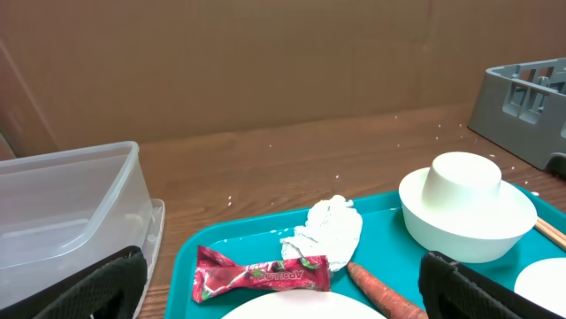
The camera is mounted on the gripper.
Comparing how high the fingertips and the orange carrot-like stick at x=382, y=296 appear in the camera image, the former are higher.
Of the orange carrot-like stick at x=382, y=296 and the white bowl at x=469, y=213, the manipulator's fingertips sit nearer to the orange carrot-like stick.
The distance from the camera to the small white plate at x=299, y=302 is 10 inches.
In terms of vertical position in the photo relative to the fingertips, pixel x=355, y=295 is further down.
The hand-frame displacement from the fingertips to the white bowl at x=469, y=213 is 7 inches right, 3 inches down and 6 inches forward.
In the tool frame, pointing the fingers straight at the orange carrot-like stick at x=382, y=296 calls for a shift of 3 inches right and 6 inches down.
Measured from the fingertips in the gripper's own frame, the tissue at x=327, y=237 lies 2 inches right, 5 inches down and 6 inches forward.
